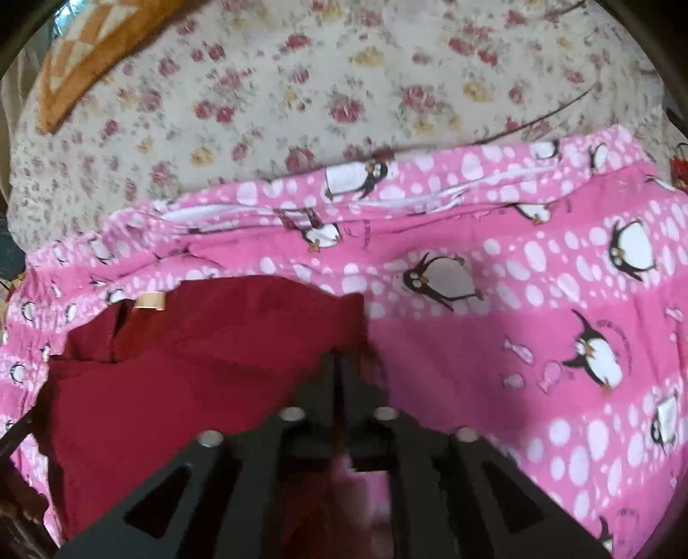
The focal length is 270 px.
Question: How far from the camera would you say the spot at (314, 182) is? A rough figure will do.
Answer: About 195 millimetres

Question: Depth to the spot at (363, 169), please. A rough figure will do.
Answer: About 188 millimetres

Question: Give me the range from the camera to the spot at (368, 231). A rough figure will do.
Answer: About 205 millimetres

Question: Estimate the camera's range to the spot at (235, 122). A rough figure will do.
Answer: About 193 millimetres

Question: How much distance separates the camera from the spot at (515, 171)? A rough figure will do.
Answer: About 157 millimetres

